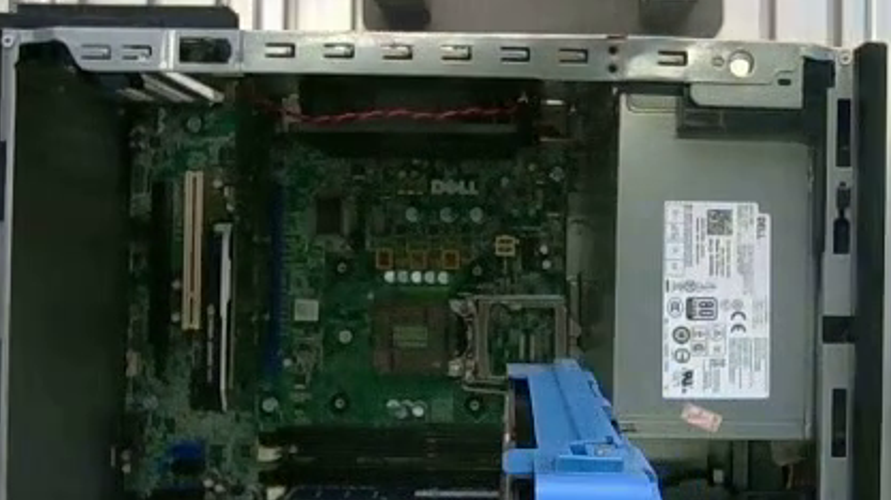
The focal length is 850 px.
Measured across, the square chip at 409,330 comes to 42 mm.
